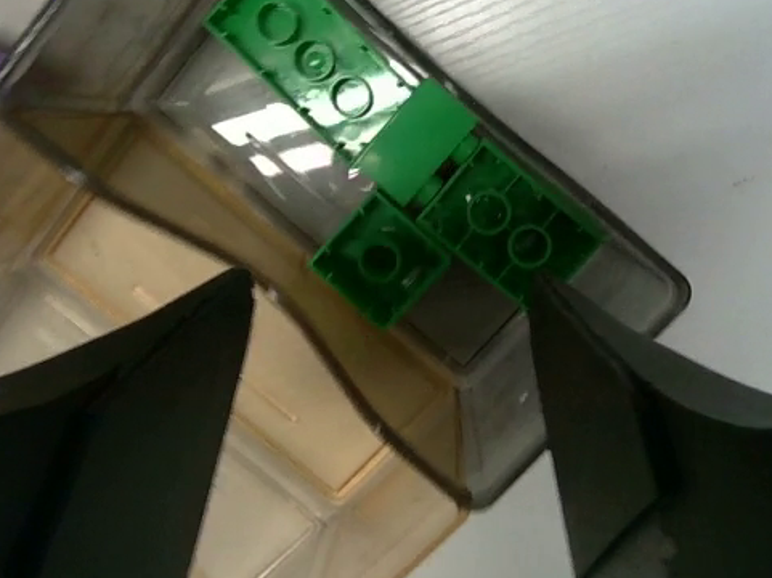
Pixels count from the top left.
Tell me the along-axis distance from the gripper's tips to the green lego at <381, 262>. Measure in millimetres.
about 30 mm
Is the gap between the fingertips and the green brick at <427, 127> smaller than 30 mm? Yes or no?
no
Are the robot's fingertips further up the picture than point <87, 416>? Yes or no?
yes
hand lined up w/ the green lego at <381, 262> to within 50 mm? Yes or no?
yes
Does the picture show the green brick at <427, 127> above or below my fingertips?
above
